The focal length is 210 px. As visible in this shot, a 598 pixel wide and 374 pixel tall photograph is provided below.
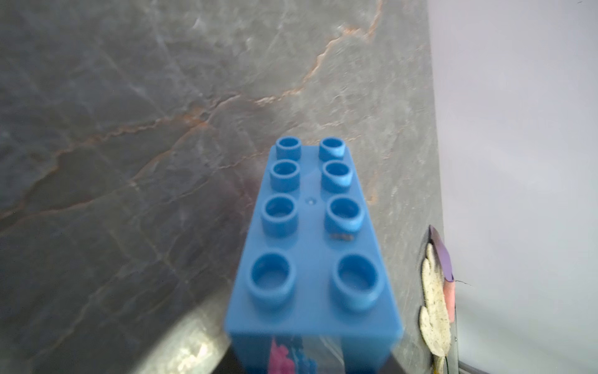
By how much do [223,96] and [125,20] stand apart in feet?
0.137

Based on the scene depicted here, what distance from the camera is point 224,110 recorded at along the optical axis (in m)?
0.107

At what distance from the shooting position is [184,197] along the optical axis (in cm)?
9.4

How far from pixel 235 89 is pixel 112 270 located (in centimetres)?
9.1

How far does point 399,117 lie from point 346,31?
0.137 meters

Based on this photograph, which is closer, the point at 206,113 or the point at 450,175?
the point at 206,113

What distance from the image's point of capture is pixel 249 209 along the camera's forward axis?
0.387 feet

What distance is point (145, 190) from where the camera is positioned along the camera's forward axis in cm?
8.4

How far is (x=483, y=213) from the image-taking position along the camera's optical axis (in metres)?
0.468

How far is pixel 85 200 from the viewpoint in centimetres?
7.2

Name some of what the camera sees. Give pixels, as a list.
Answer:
- blue oblong brick [312,243]

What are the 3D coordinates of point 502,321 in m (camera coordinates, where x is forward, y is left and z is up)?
(0.545, -0.523, -0.334)

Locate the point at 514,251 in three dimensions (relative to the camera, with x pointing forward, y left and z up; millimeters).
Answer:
(464, -471, -139)

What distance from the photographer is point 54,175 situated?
67mm

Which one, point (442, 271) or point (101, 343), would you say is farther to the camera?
point (442, 271)

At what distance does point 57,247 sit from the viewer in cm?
6.8

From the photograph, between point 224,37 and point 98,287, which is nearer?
point 98,287

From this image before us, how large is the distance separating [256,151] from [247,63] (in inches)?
1.80
